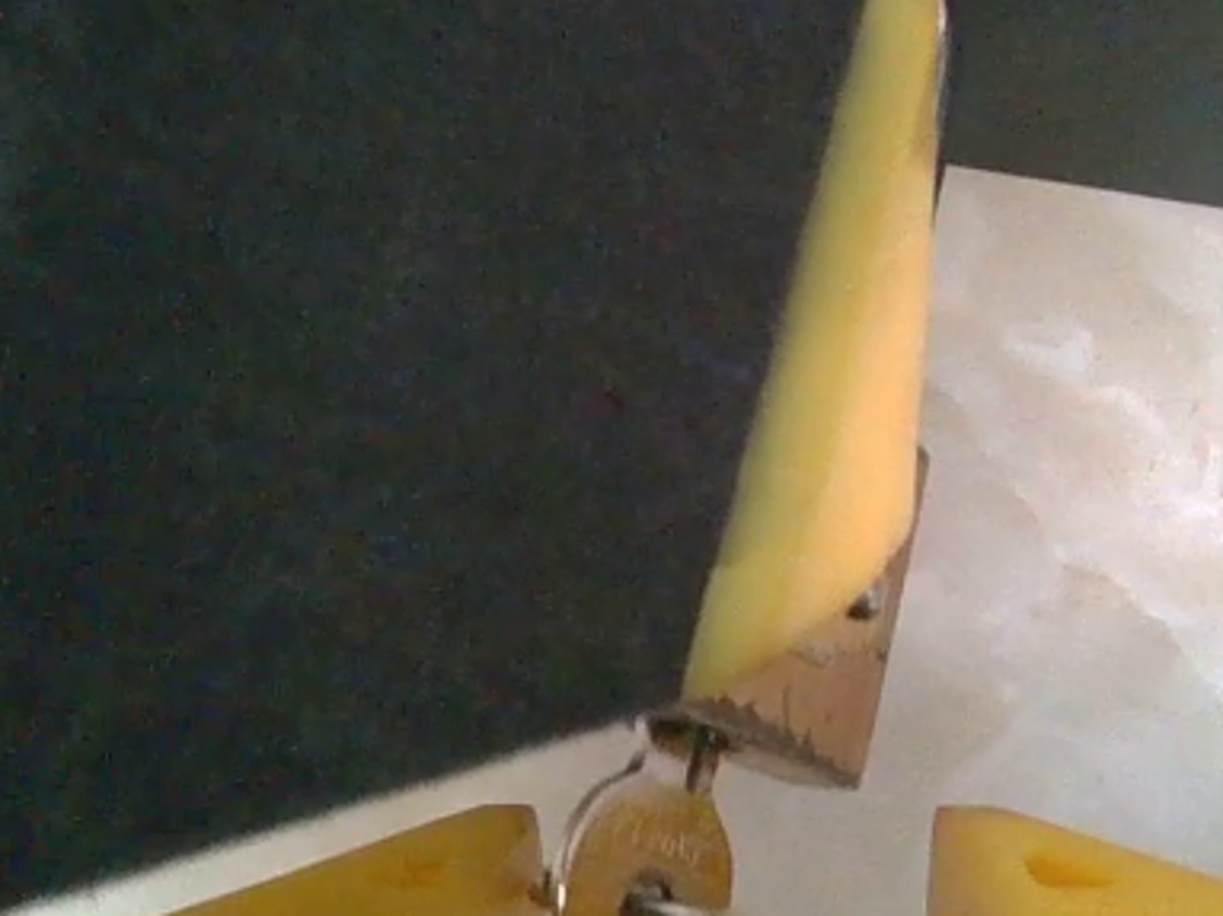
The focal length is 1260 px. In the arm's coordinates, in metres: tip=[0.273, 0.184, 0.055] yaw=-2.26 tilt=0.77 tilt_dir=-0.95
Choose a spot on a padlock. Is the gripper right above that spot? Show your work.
Padlock: at (825, 687)
Spot straight below the gripper: (740, 870)
Offset right in the picture: about 0.003 m
Offset up in the picture: about 0.013 m
Picture right, in the arm's axes = (cos(yaw), sin(yaw)) = (cos(-2.26), sin(-2.26)) = (-0.636, -0.772)
Picture up, in the arm's axes = (-sin(yaw), cos(yaw)) = (0.772, -0.636)
Move = offset right * picture right + offset up * picture up = 0.003 * (-0.636, -0.772) + 0.013 * (0.772, -0.636) = (0.008, -0.011) m
New position = tip + move = (0.273, 0.184) + (0.008, -0.011) = (0.281, 0.173) m
Distance to move = sqrt(0.008^2 + (-0.011)^2) = 0.014 m
Lined up (within 0.02 m)? 0.014 < 0.02, so yes
